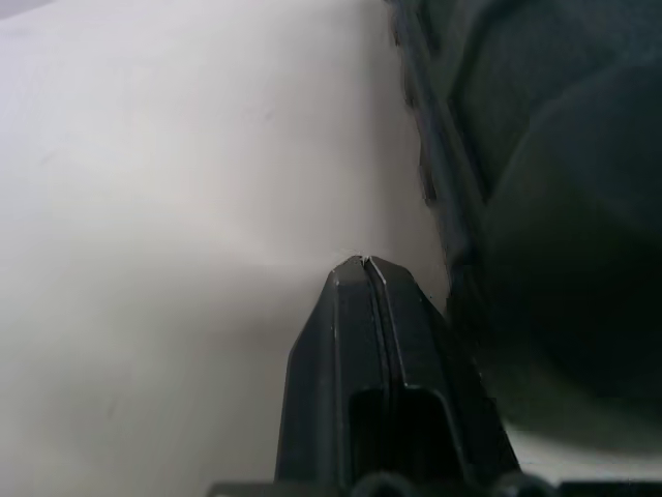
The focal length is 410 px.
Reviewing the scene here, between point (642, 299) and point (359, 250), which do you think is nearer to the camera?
point (642, 299)

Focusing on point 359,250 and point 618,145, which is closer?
point 618,145

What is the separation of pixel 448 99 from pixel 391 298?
0.173 feet

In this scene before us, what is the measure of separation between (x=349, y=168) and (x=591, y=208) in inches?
2.75

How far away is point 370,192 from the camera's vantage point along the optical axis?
0.11m

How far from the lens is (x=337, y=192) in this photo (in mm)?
114

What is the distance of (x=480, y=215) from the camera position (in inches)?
2.87

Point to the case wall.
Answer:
(538,206)

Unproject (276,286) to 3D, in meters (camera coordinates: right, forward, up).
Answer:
(-0.013, 0.097, -0.009)

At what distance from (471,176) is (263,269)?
5.2 cm

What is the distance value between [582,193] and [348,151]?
7.3 cm

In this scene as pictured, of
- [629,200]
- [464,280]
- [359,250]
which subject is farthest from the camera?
[359,250]

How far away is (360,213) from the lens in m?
0.11

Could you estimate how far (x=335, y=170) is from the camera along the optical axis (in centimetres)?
11.9

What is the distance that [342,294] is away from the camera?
0.228ft

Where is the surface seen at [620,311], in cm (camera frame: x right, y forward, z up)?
(4.3, 6.1, -0.9)

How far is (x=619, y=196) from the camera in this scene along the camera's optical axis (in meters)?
0.06

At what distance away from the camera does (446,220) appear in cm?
8.1
